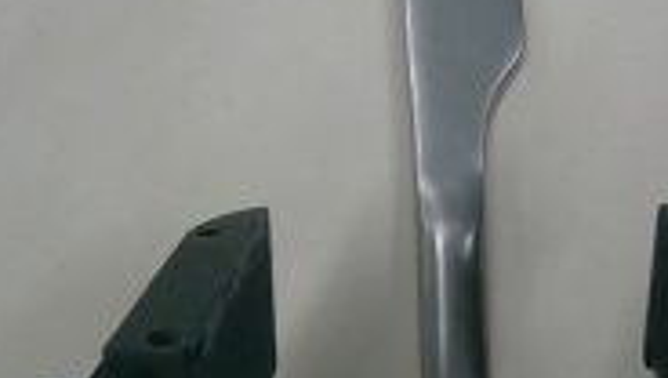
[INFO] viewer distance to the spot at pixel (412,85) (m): 0.140
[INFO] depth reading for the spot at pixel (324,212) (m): 0.137
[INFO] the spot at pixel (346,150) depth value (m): 0.139
